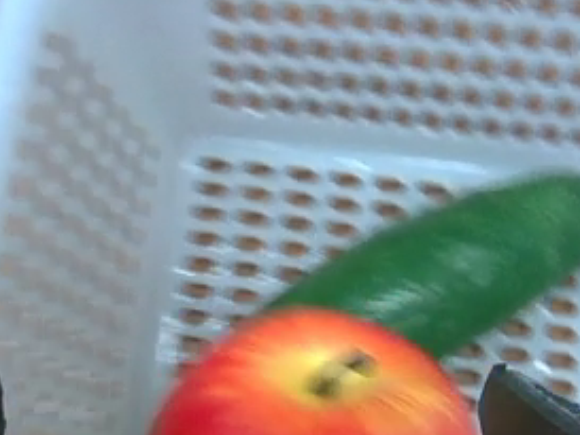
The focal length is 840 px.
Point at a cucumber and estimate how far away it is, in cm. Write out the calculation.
Position in the image: (466, 259)
Endpoints: (417, 212), (477, 339)
Size in pixels = √((477 − 417)² + (339 − 212)²) = 140 px
Real size ≈ 4.4 cm
Depth = focal length × real size ÷ size in pixels = 840 × 4.4 ÷ 140 = 26.4 cm
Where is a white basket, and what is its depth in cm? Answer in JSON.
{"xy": [81, 22], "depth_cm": 23.0}
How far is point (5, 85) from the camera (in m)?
0.204
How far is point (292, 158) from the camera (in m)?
0.306
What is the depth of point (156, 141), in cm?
29.0
